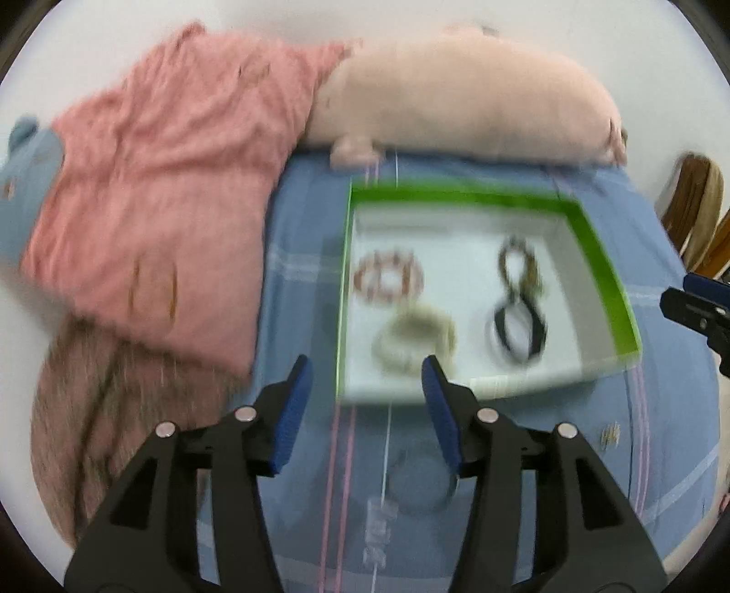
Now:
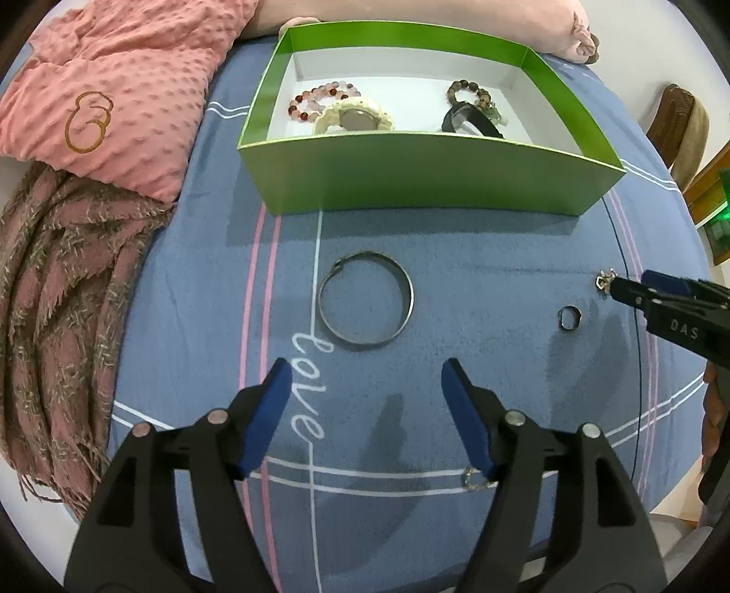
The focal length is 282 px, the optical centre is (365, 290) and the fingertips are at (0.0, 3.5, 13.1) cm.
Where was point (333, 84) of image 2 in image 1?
[394, 250]
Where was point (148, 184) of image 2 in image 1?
[224, 360]
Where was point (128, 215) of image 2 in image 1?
[206, 385]
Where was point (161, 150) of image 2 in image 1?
[232, 326]
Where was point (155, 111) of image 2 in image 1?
[221, 279]
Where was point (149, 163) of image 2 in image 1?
[222, 341]
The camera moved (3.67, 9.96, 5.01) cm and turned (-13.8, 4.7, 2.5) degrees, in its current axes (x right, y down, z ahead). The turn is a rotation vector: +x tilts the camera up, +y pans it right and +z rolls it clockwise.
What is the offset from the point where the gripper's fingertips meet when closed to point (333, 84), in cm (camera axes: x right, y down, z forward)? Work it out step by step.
Same point in image 1: (394, 250)
Lens distortion: too large to triangulate
Estimated depth ~ 22.8 cm
Right of the camera ~ -3.2 cm
Down from the camera ~ -21.0 cm
From the fingertips = (right, down, depth) - fingertips = (-3.2, -21.0, 22.8) - (0.0, 3.5, 13.1) = (-3.2, -24.5, 9.7) cm
Between the fingers? no
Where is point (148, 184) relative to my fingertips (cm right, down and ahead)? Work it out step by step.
Same point in image 1: (224, 360)
Lens distortion: too large to triangulate
Estimated depth ~ 16.8 cm
Right of the camera ~ -17.8 cm
Down from the camera ~ -8.8 cm
From the fingertips = (right, down, depth) - fingertips = (-17.8, -8.8, 16.8) - (0.0, 3.5, 13.1) = (-17.8, -12.3, 3.7) cm
Between the fingers? no
